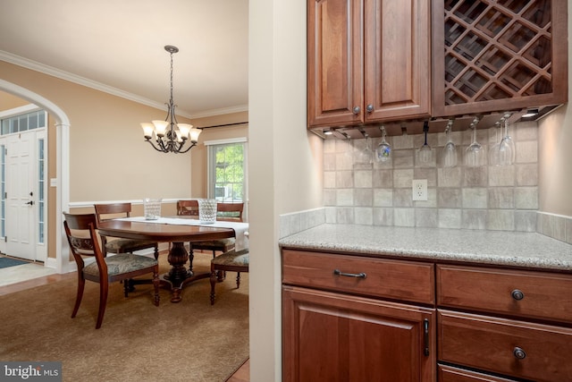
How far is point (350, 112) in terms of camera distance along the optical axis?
1.42 m

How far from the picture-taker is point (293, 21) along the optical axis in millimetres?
1385

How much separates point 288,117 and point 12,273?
456 cm

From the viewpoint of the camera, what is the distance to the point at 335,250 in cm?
115

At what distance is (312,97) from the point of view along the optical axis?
59.0 inches

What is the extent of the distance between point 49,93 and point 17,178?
2023 millimetres

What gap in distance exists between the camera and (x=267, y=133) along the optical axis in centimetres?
121

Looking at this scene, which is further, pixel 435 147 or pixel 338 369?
pixel 435 147

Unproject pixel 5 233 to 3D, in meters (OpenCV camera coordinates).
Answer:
(-4.73, 0.71, 4.68)

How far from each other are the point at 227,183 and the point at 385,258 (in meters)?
4.27

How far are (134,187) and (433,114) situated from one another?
4.39 metres

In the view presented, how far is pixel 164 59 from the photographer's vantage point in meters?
3.16

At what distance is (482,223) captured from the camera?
57.7 inches

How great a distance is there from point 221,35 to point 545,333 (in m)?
3.05

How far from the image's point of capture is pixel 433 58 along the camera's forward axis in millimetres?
1272

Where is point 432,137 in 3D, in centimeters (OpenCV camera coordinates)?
(84, -31, 159)

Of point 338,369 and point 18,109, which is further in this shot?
point 18,109

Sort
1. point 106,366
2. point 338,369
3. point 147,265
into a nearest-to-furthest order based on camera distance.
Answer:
point 338,369
point 106,366
point 147,265

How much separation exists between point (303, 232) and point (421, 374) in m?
0.75

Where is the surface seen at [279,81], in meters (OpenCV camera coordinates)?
(-0.03, -0.49, 1.23)

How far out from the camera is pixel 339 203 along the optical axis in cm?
179

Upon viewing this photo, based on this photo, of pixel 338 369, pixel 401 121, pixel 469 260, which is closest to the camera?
pixel 469 260
